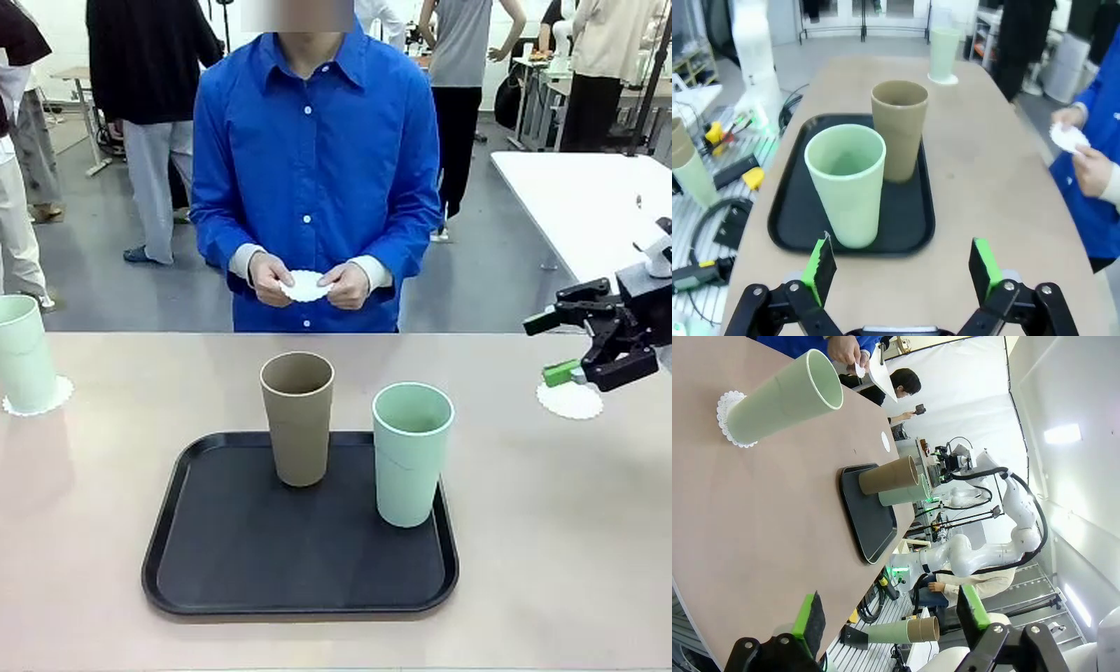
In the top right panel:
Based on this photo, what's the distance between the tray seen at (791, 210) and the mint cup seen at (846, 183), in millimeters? Approx. 203 mm.
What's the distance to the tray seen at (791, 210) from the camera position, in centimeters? Approx. 39.2 cm.
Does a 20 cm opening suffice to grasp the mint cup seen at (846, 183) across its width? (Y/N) Y.
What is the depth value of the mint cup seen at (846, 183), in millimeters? Approx. 240 mm.
